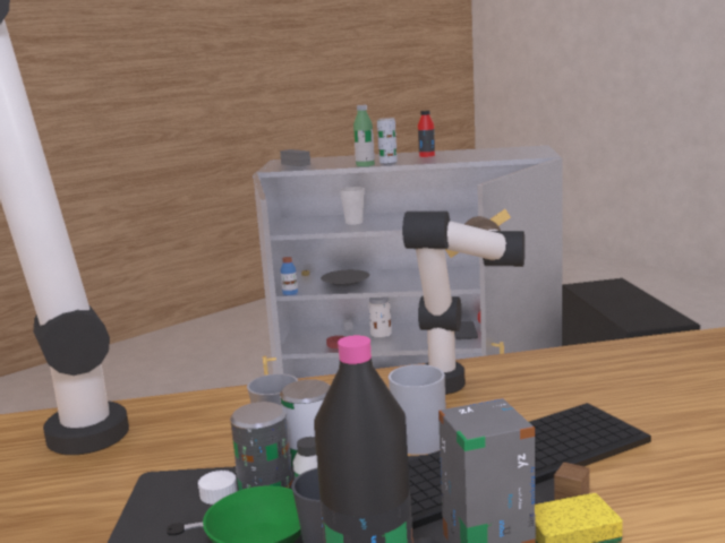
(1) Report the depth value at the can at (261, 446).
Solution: About 106.3 centimeters.
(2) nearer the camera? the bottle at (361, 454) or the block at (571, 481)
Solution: The bottle.
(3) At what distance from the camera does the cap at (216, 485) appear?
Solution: About 108.9 centimeters.
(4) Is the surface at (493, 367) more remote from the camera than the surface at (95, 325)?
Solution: Yes.
